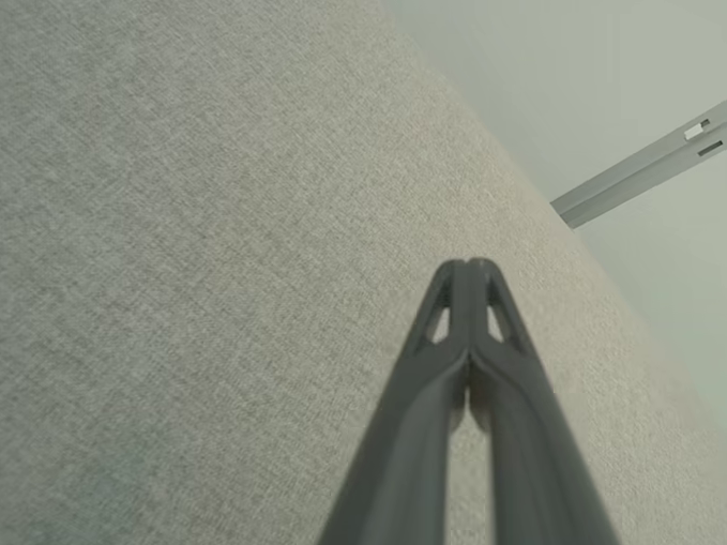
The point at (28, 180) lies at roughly 15.1 cm from the camera.
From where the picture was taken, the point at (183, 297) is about 16.5 cm away.
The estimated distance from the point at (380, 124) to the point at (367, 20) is 9.2 cm.
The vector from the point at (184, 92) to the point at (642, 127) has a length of 64.0 cm.
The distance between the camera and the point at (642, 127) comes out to 64.5 cm.
